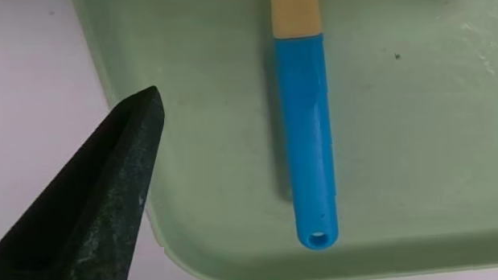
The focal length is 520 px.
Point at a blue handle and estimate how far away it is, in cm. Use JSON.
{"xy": [298, 51], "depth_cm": 14.7}
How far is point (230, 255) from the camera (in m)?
0.205
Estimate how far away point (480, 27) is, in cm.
16.0
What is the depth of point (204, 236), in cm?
20.0
